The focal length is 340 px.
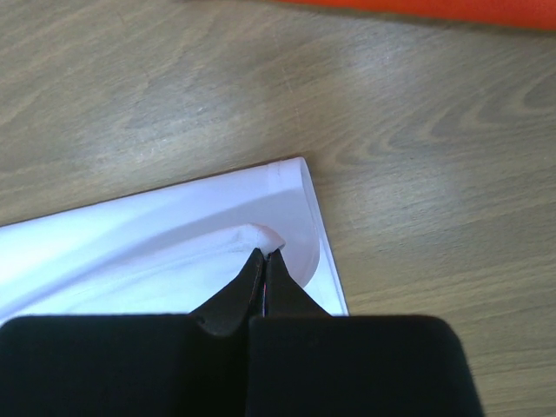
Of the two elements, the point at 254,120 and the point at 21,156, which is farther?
the point at 21,156

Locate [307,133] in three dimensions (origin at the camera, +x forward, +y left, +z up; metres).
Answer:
(0.184, -0.015, 0.042)

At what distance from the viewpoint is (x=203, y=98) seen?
0.183 metres

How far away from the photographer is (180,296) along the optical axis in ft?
0.770

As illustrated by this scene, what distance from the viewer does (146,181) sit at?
0.667 ft

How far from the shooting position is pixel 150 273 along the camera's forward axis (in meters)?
0.231

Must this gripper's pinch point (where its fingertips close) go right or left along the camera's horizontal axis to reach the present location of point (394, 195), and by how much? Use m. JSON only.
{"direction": "right", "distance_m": 0.070}

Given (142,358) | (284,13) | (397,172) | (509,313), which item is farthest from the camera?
(509,313)

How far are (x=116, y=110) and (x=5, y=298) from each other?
174 mm

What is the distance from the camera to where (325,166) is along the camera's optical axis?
0.189m

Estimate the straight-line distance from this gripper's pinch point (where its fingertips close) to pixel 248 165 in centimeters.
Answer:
6.4

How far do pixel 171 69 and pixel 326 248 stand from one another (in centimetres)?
13.2

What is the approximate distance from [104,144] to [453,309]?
0.768ft

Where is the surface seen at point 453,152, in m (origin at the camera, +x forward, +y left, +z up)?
(0.180, -0.092, 0.031)

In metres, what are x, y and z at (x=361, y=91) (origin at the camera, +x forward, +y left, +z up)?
(0.174, -0.042, 0.061)

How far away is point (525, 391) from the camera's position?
228 millimetres

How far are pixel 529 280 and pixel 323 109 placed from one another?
158mm

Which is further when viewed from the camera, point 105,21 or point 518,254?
point 518,254

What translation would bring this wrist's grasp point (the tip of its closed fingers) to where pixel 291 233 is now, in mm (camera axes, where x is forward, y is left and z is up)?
(52, -13, 6)

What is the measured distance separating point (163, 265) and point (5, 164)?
0.115 m

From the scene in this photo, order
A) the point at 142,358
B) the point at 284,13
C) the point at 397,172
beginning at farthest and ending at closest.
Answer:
1. the point at 397,172
2. the point at 284,13
3. the point at 142,358

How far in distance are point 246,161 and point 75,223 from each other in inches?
4.74

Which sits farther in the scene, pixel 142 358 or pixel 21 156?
pixel 21 156

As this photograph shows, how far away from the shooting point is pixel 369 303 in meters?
0.217

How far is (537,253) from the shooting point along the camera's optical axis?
0.635 feet

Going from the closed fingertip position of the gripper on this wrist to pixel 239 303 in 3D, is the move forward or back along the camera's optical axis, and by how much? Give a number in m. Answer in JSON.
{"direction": "back", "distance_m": 0.062}

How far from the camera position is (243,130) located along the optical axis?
18.7cm
